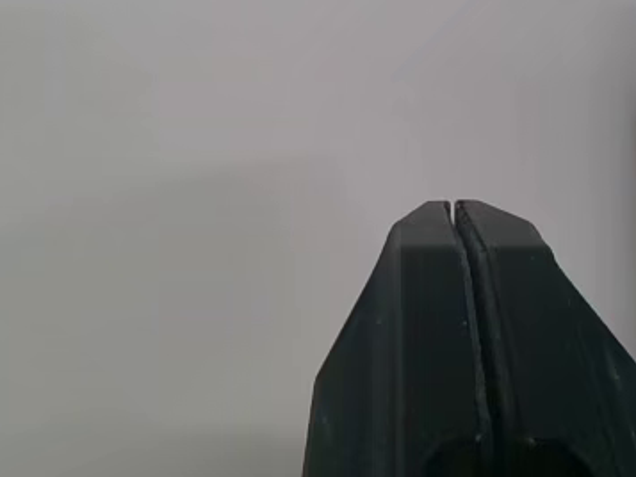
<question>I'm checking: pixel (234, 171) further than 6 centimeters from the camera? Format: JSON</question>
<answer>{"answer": true}</answer>
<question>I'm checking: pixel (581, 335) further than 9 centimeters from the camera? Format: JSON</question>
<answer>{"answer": false}</answer>
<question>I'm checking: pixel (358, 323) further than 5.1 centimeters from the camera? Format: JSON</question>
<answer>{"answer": true}</answer>
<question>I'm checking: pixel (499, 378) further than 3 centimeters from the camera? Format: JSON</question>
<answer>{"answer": true}</answer>
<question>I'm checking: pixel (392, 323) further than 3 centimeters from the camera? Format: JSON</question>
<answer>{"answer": true}</answer>
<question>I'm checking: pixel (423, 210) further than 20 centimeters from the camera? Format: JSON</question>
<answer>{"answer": false}</answer>
